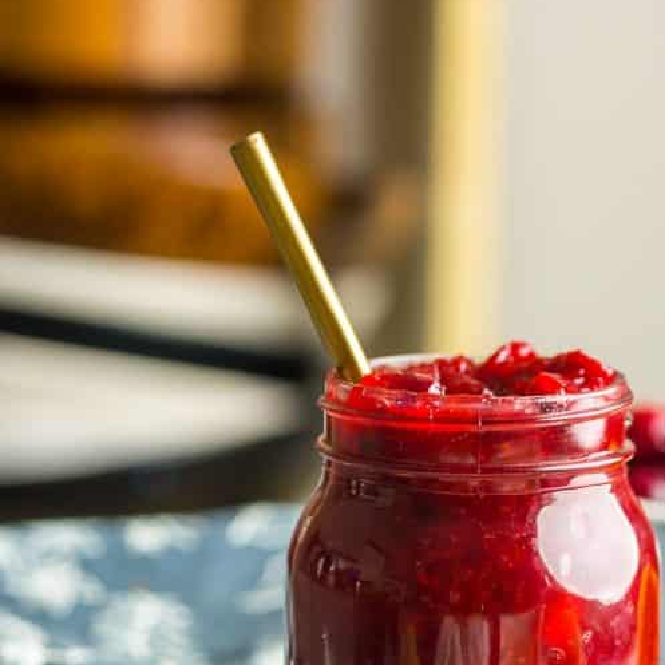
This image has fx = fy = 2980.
Prompt: How long is the jar rim, measured along its longest visible side (cm)? Tell me briefly.
Response: Around 7.0 centimetres, longest side.

Prompt: Before I pick it up, is the gold spoon handle wider than 2 centimetres? Answer yes or no.
Response: No

Prompt: What is the true 3D distance from the jar rim at (468, 403) to the gold spoon handle at (300, 254) (cm)? Tell me briefly.
Response: roughly 5.9 centimetres

Prompt: Find the depth of the jar rim. Measure in cm. Answer in a sentence.
Response: It's roughly 67.0 centimetres from the lens.

Prompt: Checking: how far is the gold spoon handle from my camera right now (cm)? Tell me briefly.
Response: 69.6 centimetres from the camera.

